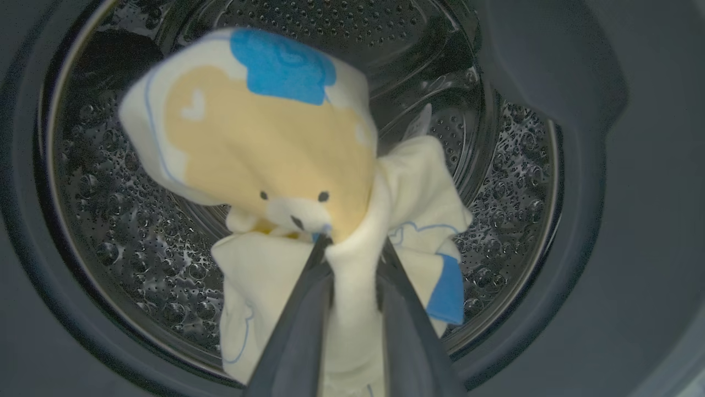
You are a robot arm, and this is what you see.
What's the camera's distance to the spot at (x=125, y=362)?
17.0 centimetres.
